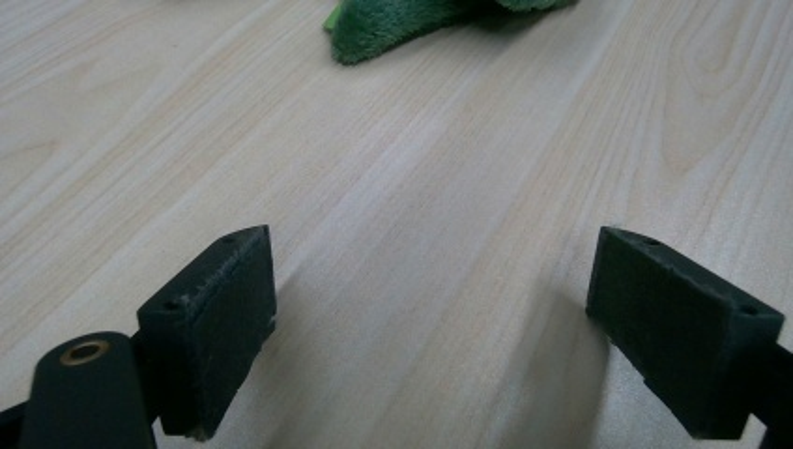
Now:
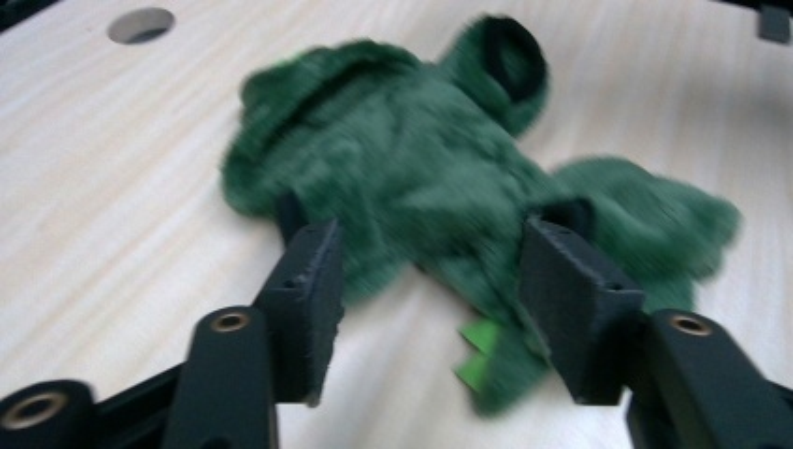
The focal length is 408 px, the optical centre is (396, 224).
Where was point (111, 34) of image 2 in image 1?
out of view
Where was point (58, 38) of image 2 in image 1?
out of view
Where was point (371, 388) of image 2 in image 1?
[218, 51]
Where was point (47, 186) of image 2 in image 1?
out of view
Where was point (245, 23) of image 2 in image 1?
out of view
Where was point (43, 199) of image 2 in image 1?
out of view
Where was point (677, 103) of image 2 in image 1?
out of view
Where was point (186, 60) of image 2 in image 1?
out of view
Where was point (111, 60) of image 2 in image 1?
out of view
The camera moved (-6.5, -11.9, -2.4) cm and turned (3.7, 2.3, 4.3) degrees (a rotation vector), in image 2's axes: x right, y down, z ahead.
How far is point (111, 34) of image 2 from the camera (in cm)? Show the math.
In image 1: out of view, so can't triangulate
Estimated depth: about 31.2 cm
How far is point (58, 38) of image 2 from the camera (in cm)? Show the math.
In image 1: out of view, so can't triangulate
Estimated depth: about 30.6 cm
